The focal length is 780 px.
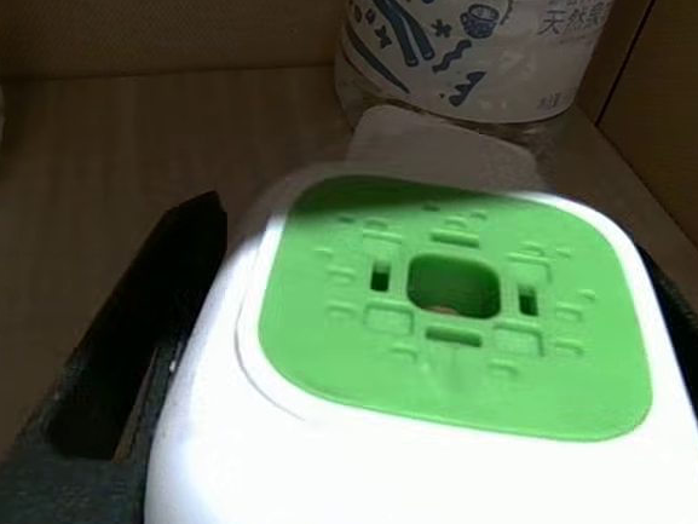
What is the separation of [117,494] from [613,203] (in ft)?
0.600

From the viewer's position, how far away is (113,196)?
0.634 feet

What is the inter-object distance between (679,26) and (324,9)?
9.9 centimetres

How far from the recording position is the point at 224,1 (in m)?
0.218

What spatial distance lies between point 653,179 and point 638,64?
35 millimetres

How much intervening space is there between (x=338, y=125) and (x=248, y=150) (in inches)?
1.14

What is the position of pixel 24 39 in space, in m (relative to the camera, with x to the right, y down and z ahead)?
(-0.089, -0.061, 0.211)

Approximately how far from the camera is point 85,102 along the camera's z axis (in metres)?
0.218

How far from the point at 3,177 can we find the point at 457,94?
117mm

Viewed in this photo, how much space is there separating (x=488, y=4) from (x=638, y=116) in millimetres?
80

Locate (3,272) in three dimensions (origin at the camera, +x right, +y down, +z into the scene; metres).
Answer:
(-0.077, 0.003, 0.172)

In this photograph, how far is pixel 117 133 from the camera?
0.692 feet

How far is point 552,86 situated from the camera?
20.2 cm

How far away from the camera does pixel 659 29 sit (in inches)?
8.87

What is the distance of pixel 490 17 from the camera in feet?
0.605

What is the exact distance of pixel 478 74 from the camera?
7.67 inches

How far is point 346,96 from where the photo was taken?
8.77 inches

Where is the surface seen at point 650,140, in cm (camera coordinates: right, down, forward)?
(8.9, -3.6, 23.4)
